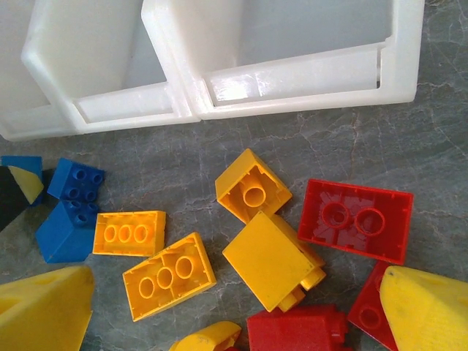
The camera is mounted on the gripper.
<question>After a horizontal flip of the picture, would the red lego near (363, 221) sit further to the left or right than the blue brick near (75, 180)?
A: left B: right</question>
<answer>A: left</answer>
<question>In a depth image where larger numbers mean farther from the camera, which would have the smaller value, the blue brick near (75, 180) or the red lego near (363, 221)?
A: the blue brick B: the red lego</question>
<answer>B: the red lego</answer>
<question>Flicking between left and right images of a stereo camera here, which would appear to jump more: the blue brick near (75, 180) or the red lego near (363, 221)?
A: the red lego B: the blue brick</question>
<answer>A: the red lego</answer>
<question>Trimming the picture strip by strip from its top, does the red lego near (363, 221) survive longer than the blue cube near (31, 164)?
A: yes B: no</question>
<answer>A: yes</answer>
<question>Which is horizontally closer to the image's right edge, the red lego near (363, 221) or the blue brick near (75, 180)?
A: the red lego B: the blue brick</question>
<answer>A: the red lego</answer>
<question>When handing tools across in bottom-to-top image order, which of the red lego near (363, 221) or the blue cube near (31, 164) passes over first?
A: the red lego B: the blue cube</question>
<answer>A: the red lego</answer>
